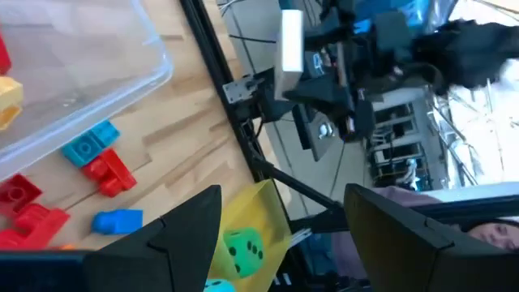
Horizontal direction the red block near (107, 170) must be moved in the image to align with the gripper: right.
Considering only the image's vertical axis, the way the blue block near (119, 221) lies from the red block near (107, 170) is down.
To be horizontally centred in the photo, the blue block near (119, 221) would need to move right.
